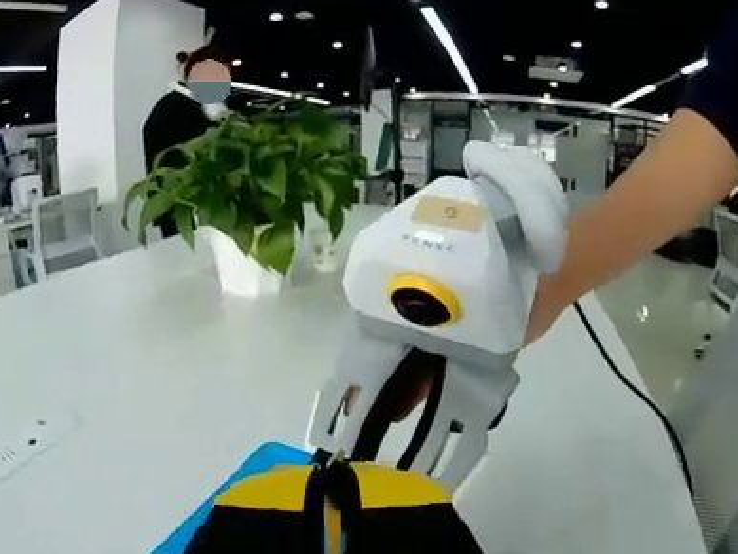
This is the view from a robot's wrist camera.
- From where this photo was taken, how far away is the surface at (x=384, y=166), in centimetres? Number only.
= 198.4
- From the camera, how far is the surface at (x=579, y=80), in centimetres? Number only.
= 484.9
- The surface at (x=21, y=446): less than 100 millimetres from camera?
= no
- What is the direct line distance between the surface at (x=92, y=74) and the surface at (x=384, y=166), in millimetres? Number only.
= 2628
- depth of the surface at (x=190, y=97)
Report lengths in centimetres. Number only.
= 135.0
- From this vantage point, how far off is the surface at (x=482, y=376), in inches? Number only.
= 6.5
